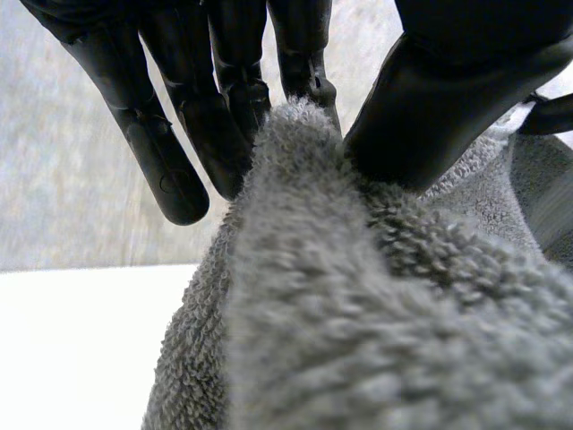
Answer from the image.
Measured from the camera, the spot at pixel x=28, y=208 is 506 mm away.
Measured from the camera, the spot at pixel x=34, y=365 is 349 mm away.
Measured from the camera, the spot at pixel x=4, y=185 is 483 mm away.
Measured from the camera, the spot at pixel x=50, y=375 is 339 mm away.
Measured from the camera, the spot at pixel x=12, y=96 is 466 mm away.
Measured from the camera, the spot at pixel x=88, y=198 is 551 mm away.
